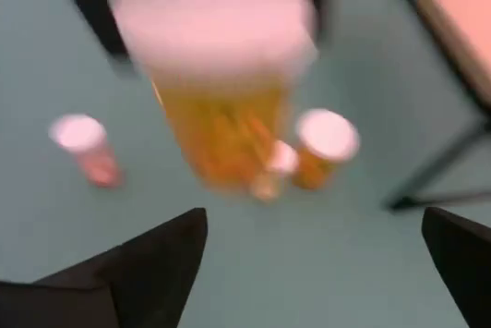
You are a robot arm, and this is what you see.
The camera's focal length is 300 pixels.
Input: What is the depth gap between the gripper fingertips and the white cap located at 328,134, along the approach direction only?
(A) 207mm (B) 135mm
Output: B
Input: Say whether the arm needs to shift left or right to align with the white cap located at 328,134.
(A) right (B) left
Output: A
